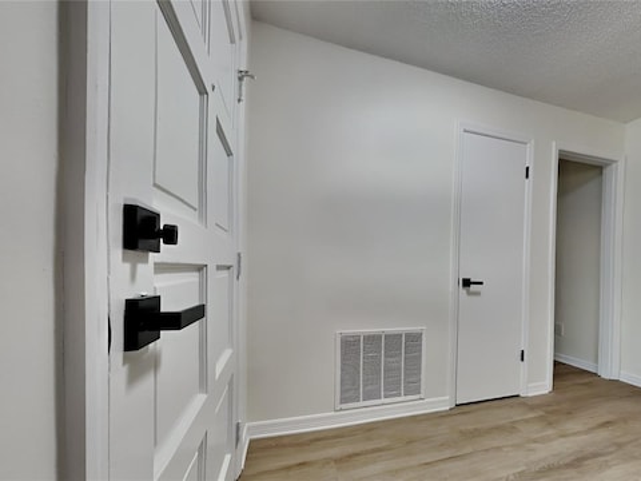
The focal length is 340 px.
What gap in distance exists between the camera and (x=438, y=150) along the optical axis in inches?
88.5

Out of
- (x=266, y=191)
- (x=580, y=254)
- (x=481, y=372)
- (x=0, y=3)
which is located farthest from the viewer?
(x=580, y=254)

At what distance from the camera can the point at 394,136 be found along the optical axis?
216 cm

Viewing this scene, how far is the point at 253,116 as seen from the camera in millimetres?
1959

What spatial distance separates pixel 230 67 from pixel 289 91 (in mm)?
800

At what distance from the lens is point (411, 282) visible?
2181mm

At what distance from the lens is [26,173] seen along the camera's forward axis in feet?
0.87

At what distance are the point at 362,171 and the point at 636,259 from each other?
2547 millimetres

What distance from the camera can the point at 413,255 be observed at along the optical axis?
219cm

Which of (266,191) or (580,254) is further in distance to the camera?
(580,254)

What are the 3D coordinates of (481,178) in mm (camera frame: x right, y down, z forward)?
(1181, -453, 2343)

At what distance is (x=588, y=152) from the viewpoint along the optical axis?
2622mm

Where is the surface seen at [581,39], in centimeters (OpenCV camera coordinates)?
(154, -118, 183)

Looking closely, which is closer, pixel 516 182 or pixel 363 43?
pixel 363 43

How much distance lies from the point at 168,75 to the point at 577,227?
12.5 ft

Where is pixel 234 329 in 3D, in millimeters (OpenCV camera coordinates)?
(-326, 346, 1346)

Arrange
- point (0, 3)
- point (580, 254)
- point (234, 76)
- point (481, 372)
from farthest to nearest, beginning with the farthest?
point (580, 254) → point (481, 372) → point (234, 76) → point (0, 3)

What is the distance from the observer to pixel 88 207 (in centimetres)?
31

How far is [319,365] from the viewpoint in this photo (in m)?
2.03

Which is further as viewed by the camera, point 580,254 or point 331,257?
point 580,254

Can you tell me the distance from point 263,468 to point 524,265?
2193 millimetres

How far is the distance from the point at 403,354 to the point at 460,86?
190 centimetres

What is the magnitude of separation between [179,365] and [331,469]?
1.40 m
